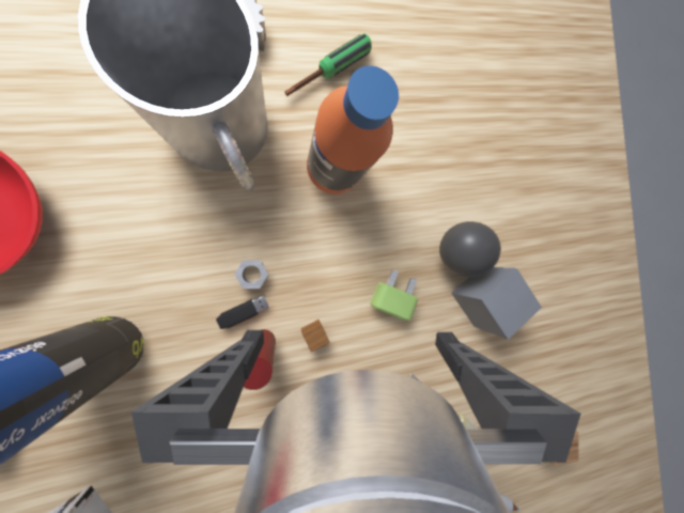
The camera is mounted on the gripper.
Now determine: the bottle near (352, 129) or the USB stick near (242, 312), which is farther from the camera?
The USB stick sits farther back.

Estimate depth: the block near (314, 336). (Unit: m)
0.256 m, roughly.

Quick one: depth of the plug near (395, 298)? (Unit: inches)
That's 10.6 in.

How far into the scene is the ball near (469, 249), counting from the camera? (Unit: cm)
Somewhere near 25.3 cm.

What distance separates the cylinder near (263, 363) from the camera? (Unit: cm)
19.3 cm from the camera.

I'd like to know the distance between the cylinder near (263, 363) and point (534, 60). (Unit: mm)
Just about 445 mm.

